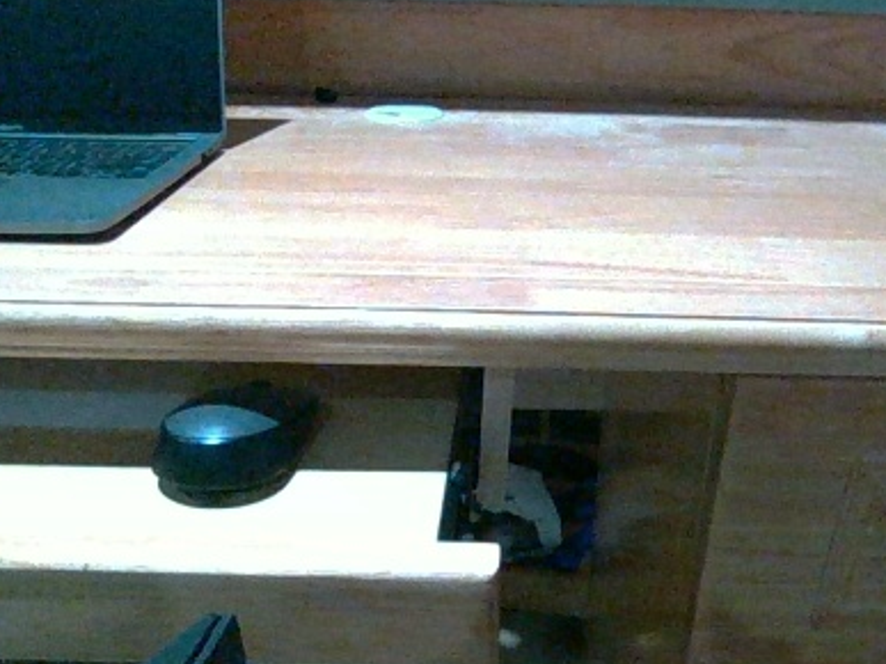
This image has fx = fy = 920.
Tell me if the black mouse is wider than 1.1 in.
Yes
